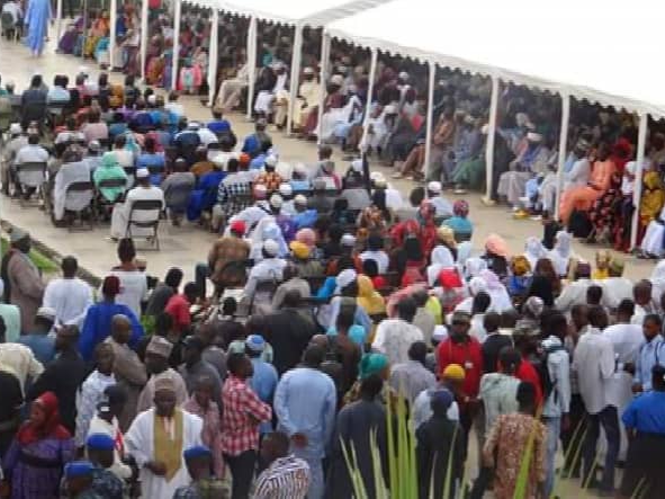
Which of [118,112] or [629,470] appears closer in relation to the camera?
[629,470]

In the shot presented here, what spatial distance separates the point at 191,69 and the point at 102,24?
15.5 feet

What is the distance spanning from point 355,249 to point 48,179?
20.5 ft

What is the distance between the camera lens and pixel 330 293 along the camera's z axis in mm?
16766

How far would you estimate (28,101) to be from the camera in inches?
1083

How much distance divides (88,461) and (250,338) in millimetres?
2496

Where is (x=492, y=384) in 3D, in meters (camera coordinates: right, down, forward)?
(1.09, 0.92, 13.85)

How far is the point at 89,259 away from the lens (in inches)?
877

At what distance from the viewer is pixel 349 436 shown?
1295 centimetres

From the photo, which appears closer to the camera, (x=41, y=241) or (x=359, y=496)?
(x=359, y=496)

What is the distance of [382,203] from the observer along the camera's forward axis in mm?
21140

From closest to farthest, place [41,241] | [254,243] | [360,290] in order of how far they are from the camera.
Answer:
1. [360,290]
2. [254,243]
3. [41,241]

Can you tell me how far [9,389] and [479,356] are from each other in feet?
11.4

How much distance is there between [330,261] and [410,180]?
966cm

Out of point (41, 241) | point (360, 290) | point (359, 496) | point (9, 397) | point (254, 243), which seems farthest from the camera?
point (41, 241)

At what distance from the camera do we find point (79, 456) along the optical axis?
12493 mm

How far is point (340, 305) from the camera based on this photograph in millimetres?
15555

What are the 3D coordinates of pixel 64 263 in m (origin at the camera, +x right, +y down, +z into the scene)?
(-2.09, 0.11, 15.87)

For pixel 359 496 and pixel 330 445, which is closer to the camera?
pixel 359 496

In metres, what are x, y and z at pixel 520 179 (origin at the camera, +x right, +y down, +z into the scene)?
(2.41, -0.90, 26.11)

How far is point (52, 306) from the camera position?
1581 centimetres

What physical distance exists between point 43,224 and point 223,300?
286 inches

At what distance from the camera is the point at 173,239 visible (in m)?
23.5
